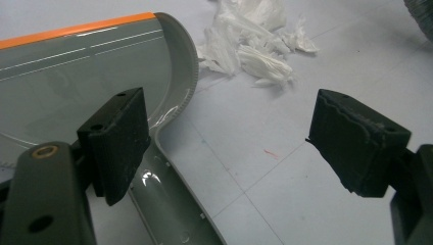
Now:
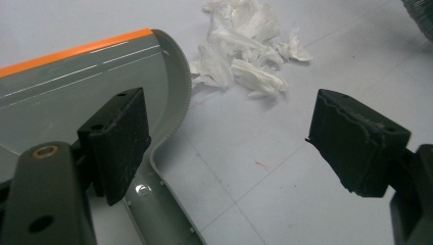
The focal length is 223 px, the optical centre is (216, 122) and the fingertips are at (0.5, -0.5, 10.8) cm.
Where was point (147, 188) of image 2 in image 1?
[152, 174]
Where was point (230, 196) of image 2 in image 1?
[238, 185]
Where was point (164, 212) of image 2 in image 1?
[171, 200]
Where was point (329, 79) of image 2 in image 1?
[335, 71]
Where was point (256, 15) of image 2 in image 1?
[263, 2]
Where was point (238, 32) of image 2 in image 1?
[245, 17]
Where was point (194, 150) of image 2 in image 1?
[200, 136]
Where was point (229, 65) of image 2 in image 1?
[236, 51]
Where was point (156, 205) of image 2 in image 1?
[163, 191]
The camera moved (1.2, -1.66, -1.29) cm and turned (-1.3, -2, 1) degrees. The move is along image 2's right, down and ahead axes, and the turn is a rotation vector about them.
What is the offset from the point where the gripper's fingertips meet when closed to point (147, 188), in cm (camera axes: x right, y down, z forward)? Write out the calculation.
Same point in image 1: (152, 174)
Lens distortion: small
With the camera's turn undone = (152, 174) rotated by (1.3, 2, -1) degrees = (162, 169)
Parallax in y = 169 - 188 = -19 px
Pixels from centre = 169 - 122 = 47 px
Depth = (focal length * move down - pixels from centre * move ahead) / parallax = (223 * (-1.66) - 47 * (-1.29)) / (-19) = (-370.18 - (-60.63)) / (-19) = -309.55 / (-19) = 16.3 cm
Right of the camera = (x - centre x) * depth / focal length = (147 - 216) * 16.3 / 223 = -5.0 cm
Down from the camera = (y - centre y) * depth / focal length = (188 - 122) * 16.3 / 223 = 4.8 cm
Offset = (right, down, depth) - fingertips = (-5.0, 4.8, 16.3) - (0.5, -0.5, 10.8) = (-5.5, 5.3, 5.5) cm
Between the fingers? no
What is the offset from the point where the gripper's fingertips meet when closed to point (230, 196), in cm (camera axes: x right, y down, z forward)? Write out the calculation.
Same point in image 1: (238, 185)
Lens distortion: small
With the camera's turn undone = (238, 185) rotated by (1.3, 2, -1) degrees = (247, 179)
Parallax in x = 247 - 230 = 17 px
Pixels from centre = 247 - 216 = 31 px
Depth = (focal length * move right - pixels from centre * move ahead) / parallax = (223 * 1.2 - 31 * (-1.29)) / 17 = (267.6 - (-39.99)) / 17 = 307.59 / 17 = 18.1 cm
Right of the camera = (x - centre x) * depth / focal length = (230 - 216) * 18.1 / 223 = 1.1 cm
Down from the camera = (y - centre y) * depth / focal length = (196 - 122) * 18.1 / 223 = 6.0 cm
Offset = (right, down, depth) - fingertips = (1.1, 6.0, 18.1) - (0.5, -0.5, 10.8) = (0.6, 6.5, 7.3) cm
Between the fingers? no
